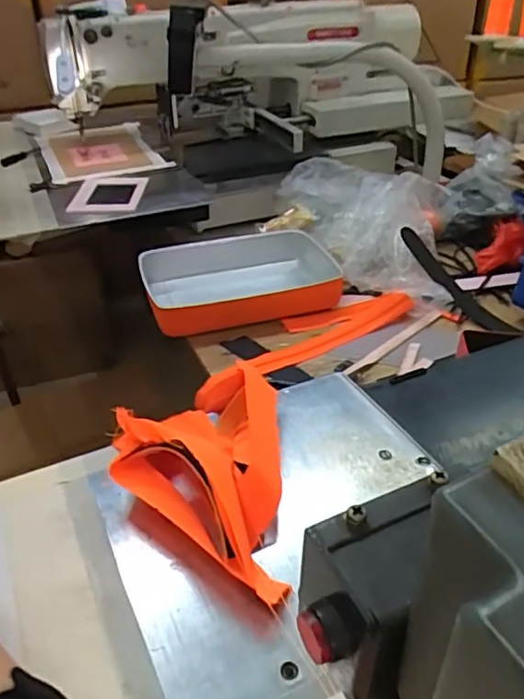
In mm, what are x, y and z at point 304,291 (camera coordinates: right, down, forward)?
(56, -76, 763)

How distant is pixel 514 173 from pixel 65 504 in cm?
89.0

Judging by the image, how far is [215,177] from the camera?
3.668ft

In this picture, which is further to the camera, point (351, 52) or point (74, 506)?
point (351, 52)

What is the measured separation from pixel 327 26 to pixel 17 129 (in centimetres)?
69.0

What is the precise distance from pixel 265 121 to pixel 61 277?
709mm

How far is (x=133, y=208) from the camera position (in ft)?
3.051

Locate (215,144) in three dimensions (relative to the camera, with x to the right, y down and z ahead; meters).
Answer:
(-0.098, -0.431, 1.224)

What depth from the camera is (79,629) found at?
1.124 ft

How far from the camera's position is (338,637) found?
0.581 ft

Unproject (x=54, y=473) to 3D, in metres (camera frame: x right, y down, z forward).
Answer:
(-0.158, 0.094, 0.442)

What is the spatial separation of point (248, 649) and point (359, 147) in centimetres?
114.1

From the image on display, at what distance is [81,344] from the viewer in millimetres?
1700

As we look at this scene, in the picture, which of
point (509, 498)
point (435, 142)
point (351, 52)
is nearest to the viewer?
point (509, 498)

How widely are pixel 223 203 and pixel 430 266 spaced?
41.9cm

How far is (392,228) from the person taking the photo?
0.843 metres

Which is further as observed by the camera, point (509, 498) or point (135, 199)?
point (135, 199)

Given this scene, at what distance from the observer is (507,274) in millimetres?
847

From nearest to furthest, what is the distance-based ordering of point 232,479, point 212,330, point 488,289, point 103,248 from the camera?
1. point 232,479
2. point 212,330
3. point 488,289
4. point 103,248

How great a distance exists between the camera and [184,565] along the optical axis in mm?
383

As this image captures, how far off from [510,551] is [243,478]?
0.941 feet

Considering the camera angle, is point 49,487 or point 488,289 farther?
point 488,289

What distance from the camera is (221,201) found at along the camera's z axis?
1077 mm
